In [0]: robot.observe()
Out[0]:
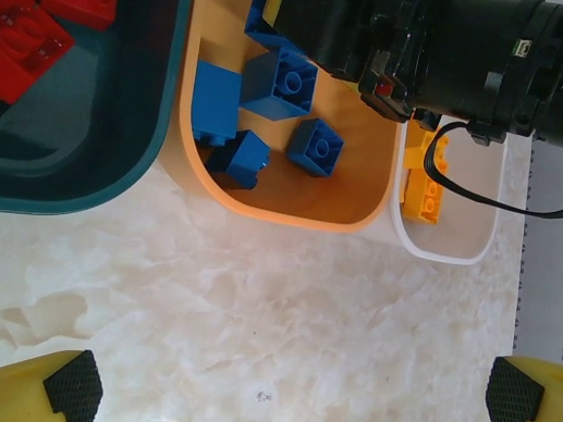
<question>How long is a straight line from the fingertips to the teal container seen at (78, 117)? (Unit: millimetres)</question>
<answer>194</answer>
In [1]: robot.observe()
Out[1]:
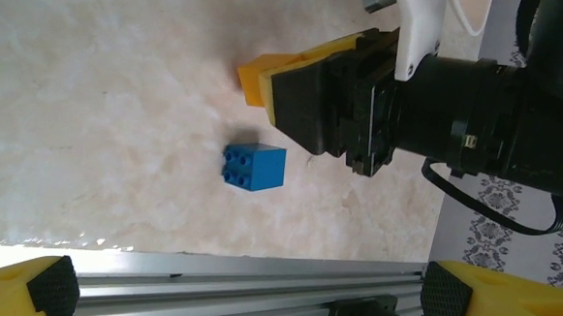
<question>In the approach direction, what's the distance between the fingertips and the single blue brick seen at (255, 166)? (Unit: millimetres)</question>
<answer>183</answer>
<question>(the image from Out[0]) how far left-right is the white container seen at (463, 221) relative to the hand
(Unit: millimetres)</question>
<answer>164 to the right</answer>
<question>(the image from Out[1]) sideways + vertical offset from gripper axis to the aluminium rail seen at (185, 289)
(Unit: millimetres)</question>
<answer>52 to the left / 178 down</answer>
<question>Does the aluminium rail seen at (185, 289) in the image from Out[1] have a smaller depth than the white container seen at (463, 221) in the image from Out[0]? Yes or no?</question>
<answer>yes</answer>
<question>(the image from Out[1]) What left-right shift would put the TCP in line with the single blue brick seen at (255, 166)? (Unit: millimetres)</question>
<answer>5 to the right</answer>
